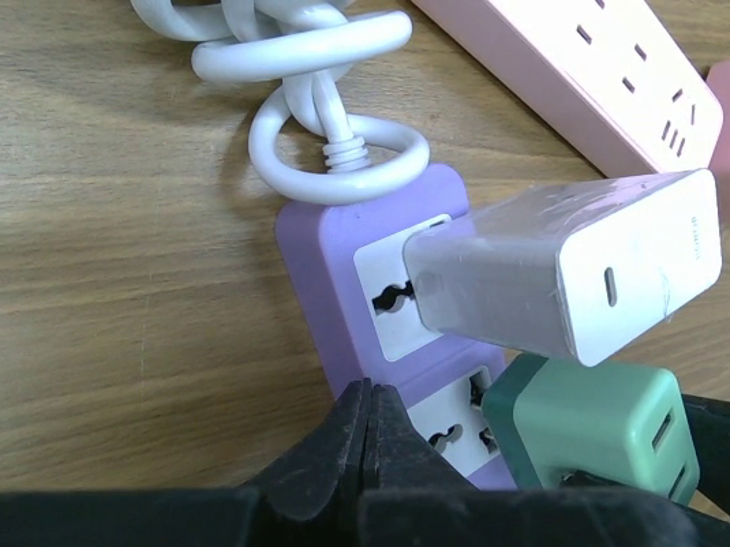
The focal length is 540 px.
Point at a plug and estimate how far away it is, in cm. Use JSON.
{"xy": [610, 422], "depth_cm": 12.0}
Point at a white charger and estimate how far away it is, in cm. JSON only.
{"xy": [564, 272], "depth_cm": 10.2}
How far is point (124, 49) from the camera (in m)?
0.131
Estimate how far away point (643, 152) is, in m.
0.198
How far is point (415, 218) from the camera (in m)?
0.145
